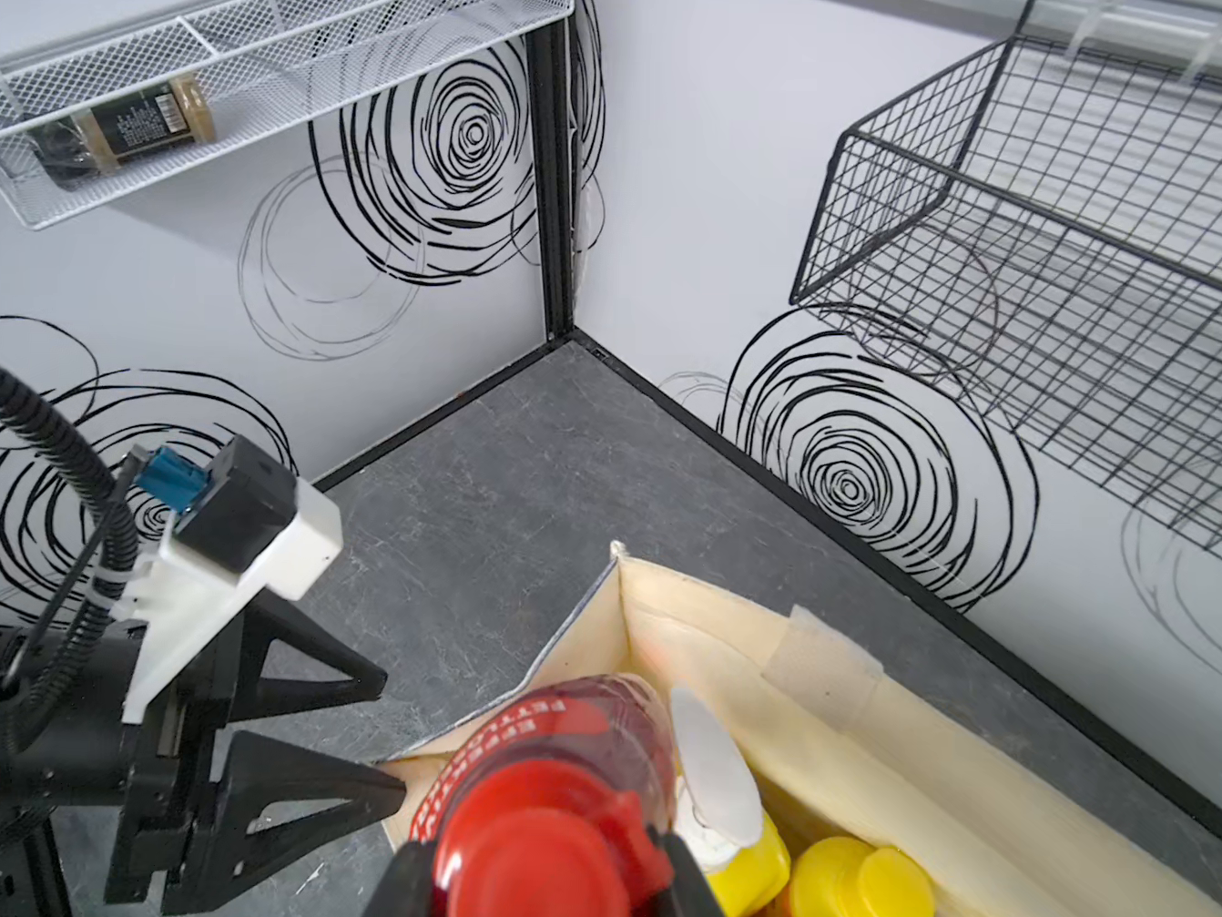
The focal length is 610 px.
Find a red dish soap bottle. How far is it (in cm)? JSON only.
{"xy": [539, 810], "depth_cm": 7.8}
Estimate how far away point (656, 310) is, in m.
0.73
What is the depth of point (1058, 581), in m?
0.49
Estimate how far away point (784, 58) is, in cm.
47.2
